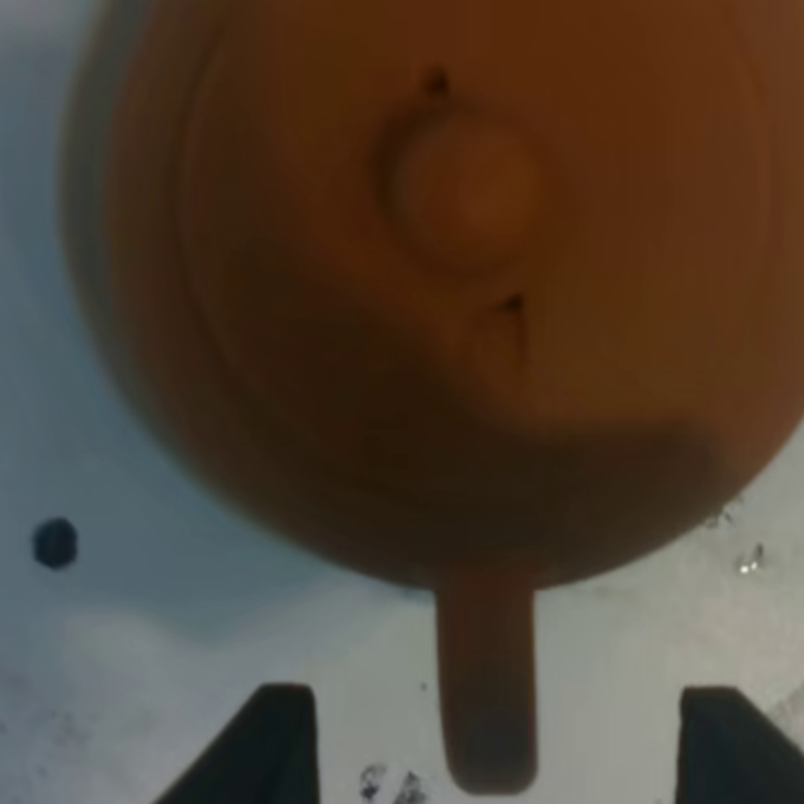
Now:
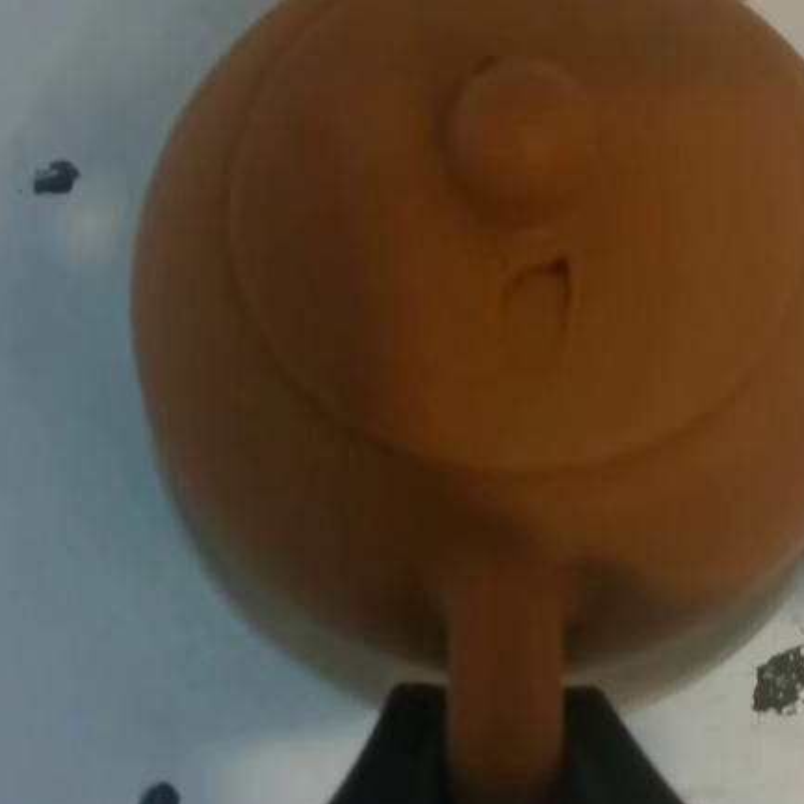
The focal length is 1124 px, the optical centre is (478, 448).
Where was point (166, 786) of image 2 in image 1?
[62, 522]
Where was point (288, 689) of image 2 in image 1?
hidden
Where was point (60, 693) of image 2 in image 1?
out of view
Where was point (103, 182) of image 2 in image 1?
out of view
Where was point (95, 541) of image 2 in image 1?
[14, 249]
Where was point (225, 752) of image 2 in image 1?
[132, 495]
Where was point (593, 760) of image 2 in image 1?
on the gripper
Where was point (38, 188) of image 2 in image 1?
out of view
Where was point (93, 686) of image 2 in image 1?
out of view
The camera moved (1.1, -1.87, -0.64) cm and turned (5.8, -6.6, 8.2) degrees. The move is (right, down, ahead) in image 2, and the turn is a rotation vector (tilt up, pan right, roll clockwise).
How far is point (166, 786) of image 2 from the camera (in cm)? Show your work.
In image 1: (62, 522)
Lens distortion: small
Without the rotation = (62, 522) rotated by (-5.8, 6.6, -8.2) degrees = (221, 681)
Parallax in y = 681 - 786 = -105 px
Pixels from centre = 681 - 448 = 233 px
Depth = (focal length · move down - pixels from centre · move ahead) / parallax = (1124 · (-1.87) - 233 · (-0.64)) / (-105) = (-2101.88 - (-149.12)) / (-105) = -1952.76 / (-105) = 18.6 cm
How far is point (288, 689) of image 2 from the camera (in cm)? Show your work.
In image 1: hidden, so can't triangulate
Estimated depth ≈ 18.6 cm
